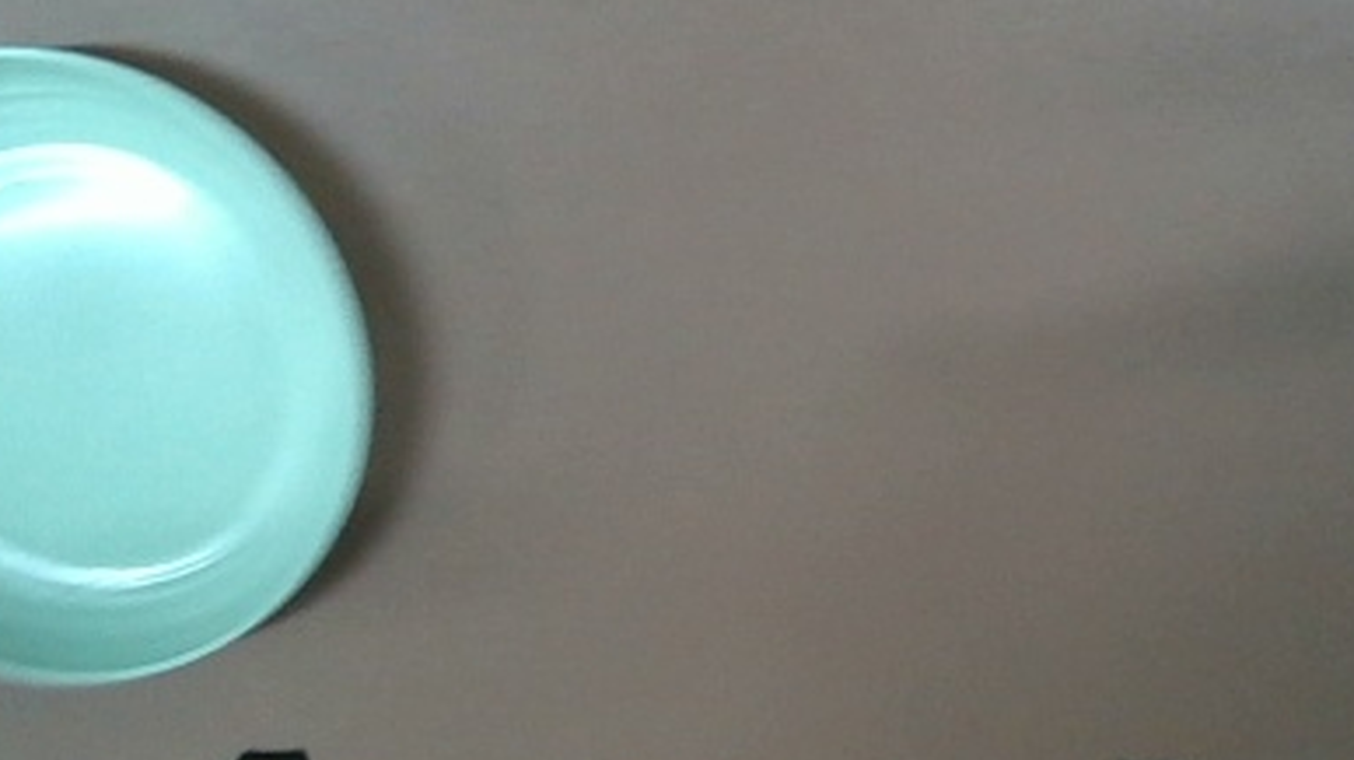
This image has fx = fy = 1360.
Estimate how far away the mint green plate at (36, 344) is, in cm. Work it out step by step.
Real size: about 20.0 cm
Edges: (36, 50), (36, 681)
Size in pixels = 681 - 50 = 631 px
Depth = focal length * real size / size in pixels = 1360 * 20.0 / 631 = 43.1 cm
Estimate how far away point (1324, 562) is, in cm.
45.7
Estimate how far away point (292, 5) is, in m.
0.417
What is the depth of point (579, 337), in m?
0.438
